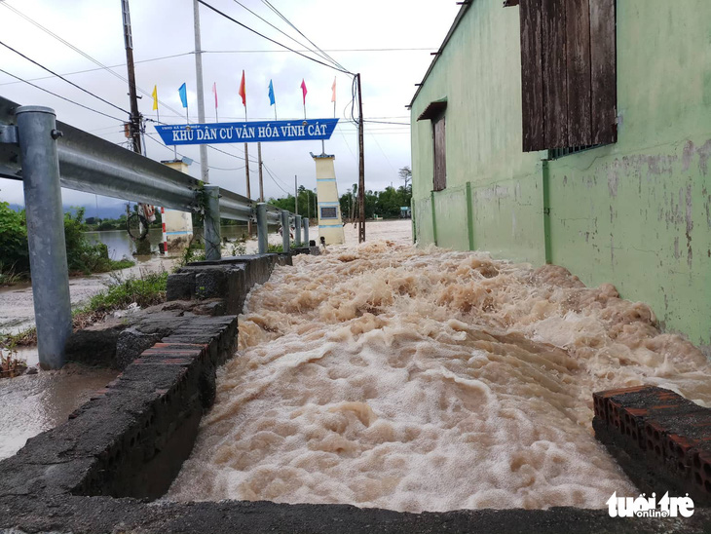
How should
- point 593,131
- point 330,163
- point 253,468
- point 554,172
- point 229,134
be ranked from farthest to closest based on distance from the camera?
1. point 330,163
2. point 229,134
3. point 554,172
4. point 593,131
5. point 253,468

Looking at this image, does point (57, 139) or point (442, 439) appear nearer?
point (442, 439)

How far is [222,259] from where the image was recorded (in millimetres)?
5043

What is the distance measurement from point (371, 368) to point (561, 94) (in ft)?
11.1

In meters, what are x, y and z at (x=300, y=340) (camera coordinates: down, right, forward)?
(0.49, -0.36, 3.33)

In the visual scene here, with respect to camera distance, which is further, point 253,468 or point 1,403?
point 1,403

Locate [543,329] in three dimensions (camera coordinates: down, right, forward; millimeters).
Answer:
(509, 1527, 4086)

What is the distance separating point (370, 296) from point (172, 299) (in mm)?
1920

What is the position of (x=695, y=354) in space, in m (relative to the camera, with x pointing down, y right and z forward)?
(0.55, 2.13, 3.16)

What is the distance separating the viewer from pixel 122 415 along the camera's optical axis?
5.79 ft

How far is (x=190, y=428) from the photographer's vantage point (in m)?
2.20

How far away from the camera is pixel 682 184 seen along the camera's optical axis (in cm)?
326

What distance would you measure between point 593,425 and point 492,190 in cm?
590

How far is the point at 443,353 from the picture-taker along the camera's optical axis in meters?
3.00

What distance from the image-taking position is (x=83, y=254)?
10.7 metres

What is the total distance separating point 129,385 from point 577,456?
1816 millimetres

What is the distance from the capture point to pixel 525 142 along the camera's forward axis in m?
4.99

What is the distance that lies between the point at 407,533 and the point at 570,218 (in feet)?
15.3

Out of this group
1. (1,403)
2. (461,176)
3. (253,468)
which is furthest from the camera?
(461,176)

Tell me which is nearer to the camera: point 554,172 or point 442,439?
point 442,439

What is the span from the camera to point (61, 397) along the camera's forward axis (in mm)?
2514

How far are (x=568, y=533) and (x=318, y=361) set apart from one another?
1.89 metres

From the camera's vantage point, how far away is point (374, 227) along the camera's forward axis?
38500 mm
